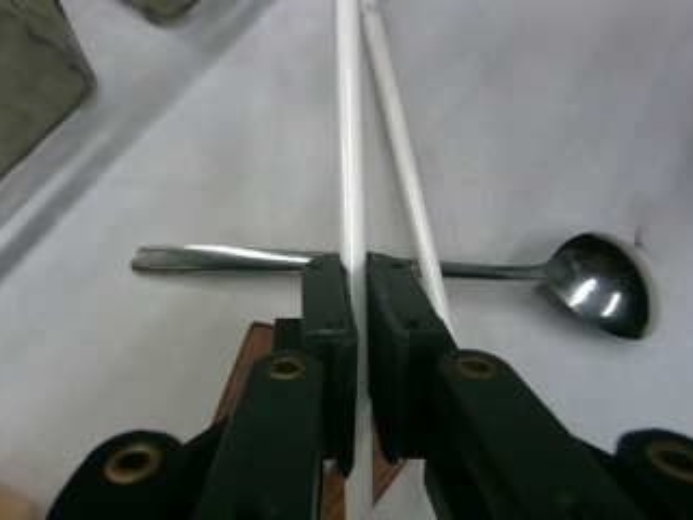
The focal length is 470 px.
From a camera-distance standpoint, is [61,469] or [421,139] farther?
[421,139]

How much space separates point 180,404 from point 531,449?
11.3 centimetres

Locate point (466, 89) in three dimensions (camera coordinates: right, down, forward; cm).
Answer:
(4.8, -6.9, 19.4)

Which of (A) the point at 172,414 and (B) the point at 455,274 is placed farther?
(B) the point at 455,274

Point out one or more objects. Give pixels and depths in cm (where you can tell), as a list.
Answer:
- long white plastic chopstick (349, 131)
- stainless steel spoon (600, 284): 16.1 cm

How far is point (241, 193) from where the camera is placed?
16.4 centimetres

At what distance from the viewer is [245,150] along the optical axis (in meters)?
0.170

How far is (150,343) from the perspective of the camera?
0.467 feet

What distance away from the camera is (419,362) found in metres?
0.076

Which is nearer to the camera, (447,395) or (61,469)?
(447,395)

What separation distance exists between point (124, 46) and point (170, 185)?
6.4cm

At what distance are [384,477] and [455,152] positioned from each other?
0.119 m

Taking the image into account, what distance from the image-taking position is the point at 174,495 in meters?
0.051

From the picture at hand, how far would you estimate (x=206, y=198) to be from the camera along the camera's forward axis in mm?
161

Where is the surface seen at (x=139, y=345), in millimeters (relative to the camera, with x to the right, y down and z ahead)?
(-64, 27, 142)

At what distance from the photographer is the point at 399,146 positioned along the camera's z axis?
6.97 inches

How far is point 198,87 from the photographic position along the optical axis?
17.6cm

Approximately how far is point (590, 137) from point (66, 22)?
19.6cm
